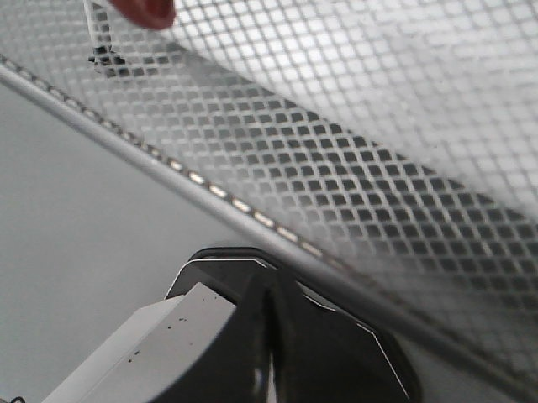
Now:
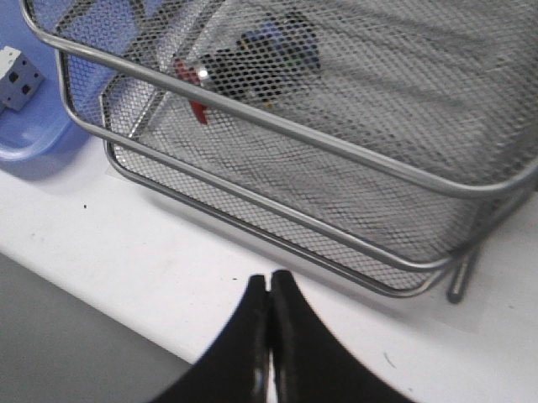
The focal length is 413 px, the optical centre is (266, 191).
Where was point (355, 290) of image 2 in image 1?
out of view
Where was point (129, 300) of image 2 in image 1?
[268, 45]
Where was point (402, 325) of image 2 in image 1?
out of view
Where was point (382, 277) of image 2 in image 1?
out of view
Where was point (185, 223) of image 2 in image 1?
out of view
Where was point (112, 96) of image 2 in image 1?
out of view
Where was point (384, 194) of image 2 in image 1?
out of view
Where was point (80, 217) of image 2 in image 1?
out of view
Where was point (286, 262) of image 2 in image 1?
out of view
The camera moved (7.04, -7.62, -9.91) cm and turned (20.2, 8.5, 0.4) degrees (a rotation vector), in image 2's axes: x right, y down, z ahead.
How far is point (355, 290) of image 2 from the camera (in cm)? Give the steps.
Same point in image 1: out of view, so can't triangulate
Estimated depth ~ 28.7 cm
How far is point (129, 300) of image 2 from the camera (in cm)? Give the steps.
Same point in image 1: (268, 45)
Lens distortion: small
With the camera's turn undone = (268, 45) rotated by (-20.2, -8.5, -0.4) degrees = (207, 196)
Shift in y = 196 - 300 = -104 px
Pixels from centre = 196 - 191 = 5 px
Depth = (focal length * move down - pixels from centre * move ahead) / shift = (413 * (-7.62) - 5 * (-9.91)) / (-104) = (-3147.06 - (-49.55)) / (-104) = -3097.51 / (-104) = 29.8 cm
